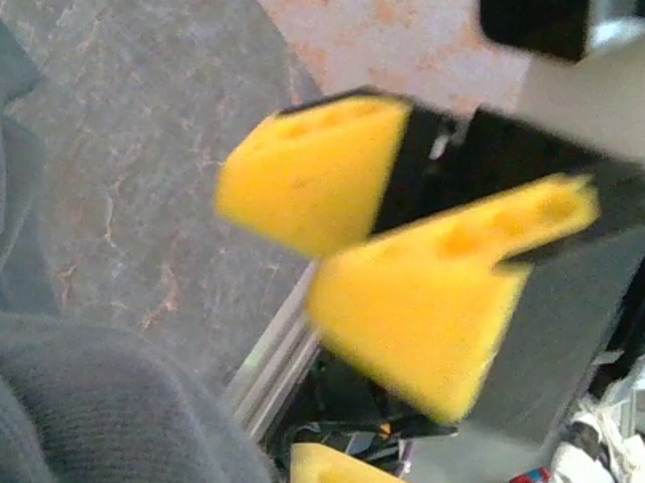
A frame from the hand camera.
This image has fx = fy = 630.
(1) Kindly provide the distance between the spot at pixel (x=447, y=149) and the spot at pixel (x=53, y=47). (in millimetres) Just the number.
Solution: 347
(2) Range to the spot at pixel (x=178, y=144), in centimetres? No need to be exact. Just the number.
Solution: 50
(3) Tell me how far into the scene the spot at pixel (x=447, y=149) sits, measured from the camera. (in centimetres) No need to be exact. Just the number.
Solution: 21
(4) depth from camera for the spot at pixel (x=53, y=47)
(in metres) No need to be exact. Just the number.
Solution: 0.44
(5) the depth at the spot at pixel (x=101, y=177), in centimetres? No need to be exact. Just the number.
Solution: 43
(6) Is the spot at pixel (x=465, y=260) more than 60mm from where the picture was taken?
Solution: Yes
